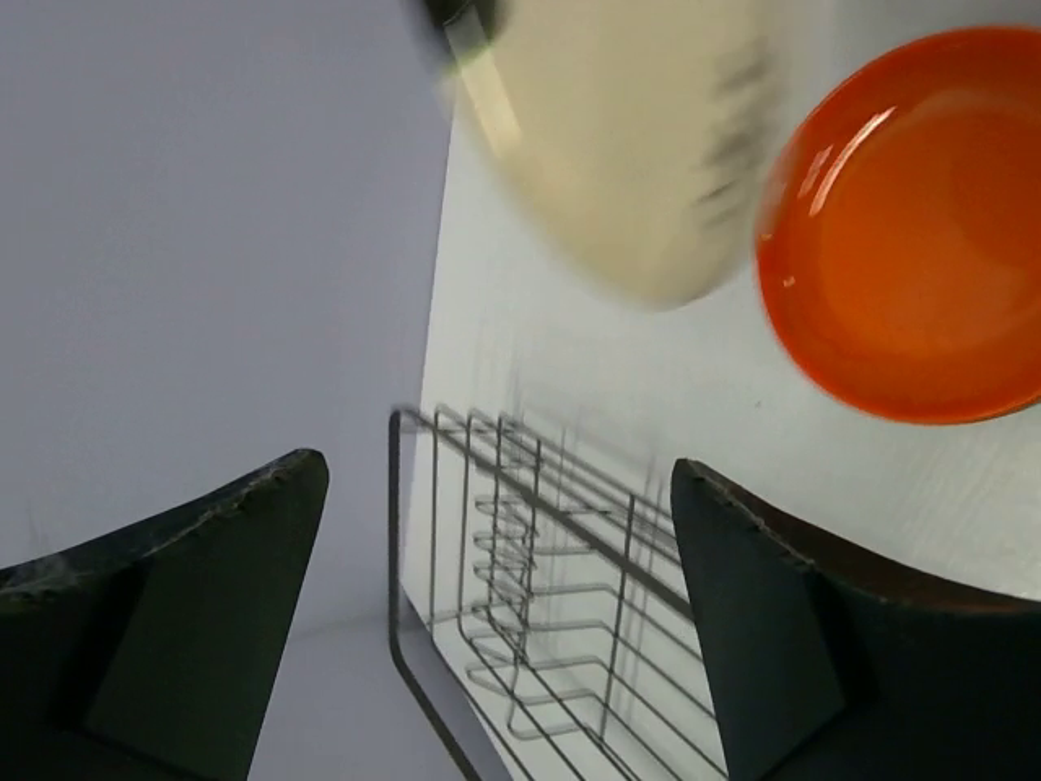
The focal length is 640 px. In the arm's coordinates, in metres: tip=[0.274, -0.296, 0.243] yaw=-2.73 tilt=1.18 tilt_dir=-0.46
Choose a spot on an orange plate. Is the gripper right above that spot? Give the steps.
Orange plate: pixel (901, 228)
Spot straight below the gripper: (933, 413)
Gap right in the picture: about -0.023 m
Gap up in the picture: about 0.078 m
Picture right, in the arm's axes = (cos(yaw), sin(yaw)) = (cos(-2.73), sin(-2.73)) = (-0.916, -0.400)
Picture up, in the arm's axes = (-sin(yaw), cos(yaw)) = (0.400, -0.916)
Move = gap right * picture right + gap up * picture up = -0.023 * (-0.916, -0.400) + 0.078 * (0.400, -0.916) = (0.052, -0.062) m
Goal = tip + move = (0.274, -0.296) + (0.052, -0.062) = (0.326, -0.358) m
Length of the move = sqrt(0.052^2 + (-0.062)^2) = 0.081 m
Lined up (within 0.02 m)? 0.081 >= 0.02, so no
